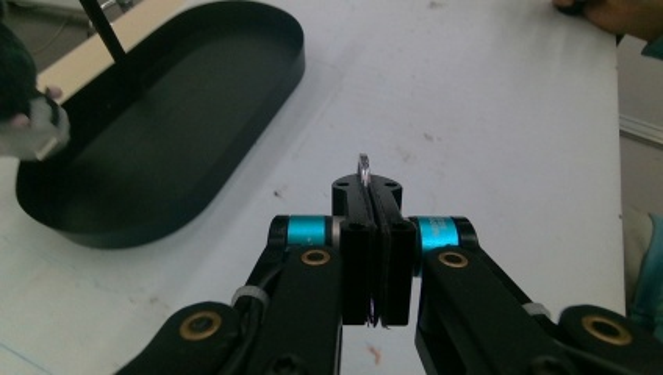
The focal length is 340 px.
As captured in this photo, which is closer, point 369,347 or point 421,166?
point 369,347

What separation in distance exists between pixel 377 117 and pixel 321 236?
0.826 ft

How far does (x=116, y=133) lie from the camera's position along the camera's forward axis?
303mm

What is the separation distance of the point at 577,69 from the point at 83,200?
1.617 ft

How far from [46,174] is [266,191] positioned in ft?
0.58

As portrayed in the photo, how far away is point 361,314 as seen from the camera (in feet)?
0.27

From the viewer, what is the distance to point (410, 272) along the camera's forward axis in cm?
8.1

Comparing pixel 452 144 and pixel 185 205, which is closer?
pixel 185 205

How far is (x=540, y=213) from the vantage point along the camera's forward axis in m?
0.27

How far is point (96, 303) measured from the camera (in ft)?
0.73

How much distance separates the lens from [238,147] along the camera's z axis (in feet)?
0.90

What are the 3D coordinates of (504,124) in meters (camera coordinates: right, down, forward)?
(0.165, -0.059, 0.319)

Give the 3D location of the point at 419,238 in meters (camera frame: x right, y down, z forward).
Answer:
(0.022, 0.013, 0.083)

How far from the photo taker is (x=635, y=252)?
37.1cm

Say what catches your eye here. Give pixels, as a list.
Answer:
- thin metal key ring [363, 166]

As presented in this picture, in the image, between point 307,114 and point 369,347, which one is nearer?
point 369,347

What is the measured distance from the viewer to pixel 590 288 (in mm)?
235

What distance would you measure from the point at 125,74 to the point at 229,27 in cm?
13.2
